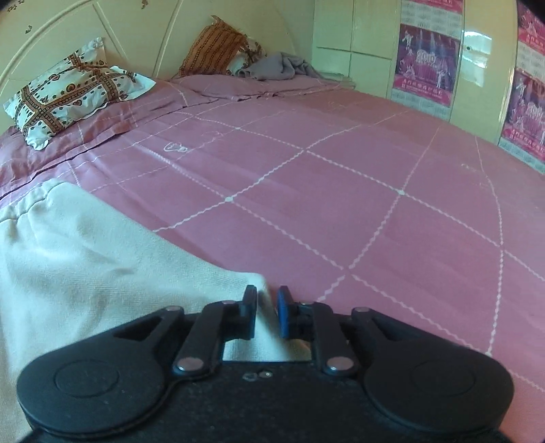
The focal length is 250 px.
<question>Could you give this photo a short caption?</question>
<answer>A gripper over a quilted pink bed</answer>
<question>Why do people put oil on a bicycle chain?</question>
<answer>Oil reduces friction and helps keep the chain from rusting.</answer>
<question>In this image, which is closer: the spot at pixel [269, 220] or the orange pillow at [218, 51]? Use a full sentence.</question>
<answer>Between the spot at pixel [269, 220] and the orange pillow at [218, 51], the lens is nearest to the spot at pixel [269, 220].</answer>
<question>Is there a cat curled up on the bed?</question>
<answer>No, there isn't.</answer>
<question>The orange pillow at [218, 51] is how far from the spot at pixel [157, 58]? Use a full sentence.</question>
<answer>In the real scene, the spot at pixel [157, 58] and the orange pillow at [218, 51] are separated by 9.8 in, point to point.</answer>
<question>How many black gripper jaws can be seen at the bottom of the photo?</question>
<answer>Two</answer>
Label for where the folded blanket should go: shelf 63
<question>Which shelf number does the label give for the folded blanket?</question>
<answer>63</answer>
